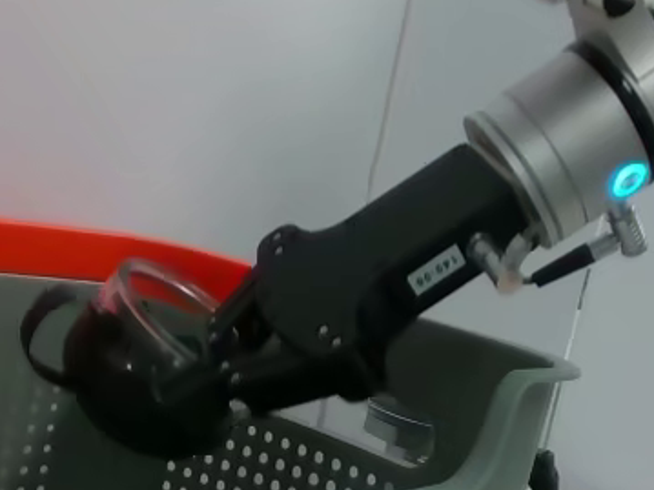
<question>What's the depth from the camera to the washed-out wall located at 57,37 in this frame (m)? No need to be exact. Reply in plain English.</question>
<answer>The range from the camera to the washed-out wall located at 57,37 is 0.52 m.</answer>
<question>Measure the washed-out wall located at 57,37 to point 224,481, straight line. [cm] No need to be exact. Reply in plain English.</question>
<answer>The washed-out wall located at 57,37 and point 224,481 sit about 22 cm from each other.</answer>
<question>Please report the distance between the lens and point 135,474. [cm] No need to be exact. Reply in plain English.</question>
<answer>In this image, the depth of point 135,474 is roughly 54 cm.</answer>
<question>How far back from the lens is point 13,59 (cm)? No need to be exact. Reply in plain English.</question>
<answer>In this image, the depth of point 13,59 is roughly 51 cm.</answer>
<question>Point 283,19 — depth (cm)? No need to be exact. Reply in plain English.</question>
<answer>In camera coordinates, point 283,19 has a depth of 63 cm.</answer>
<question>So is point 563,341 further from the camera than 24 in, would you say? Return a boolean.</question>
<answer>True</answer>
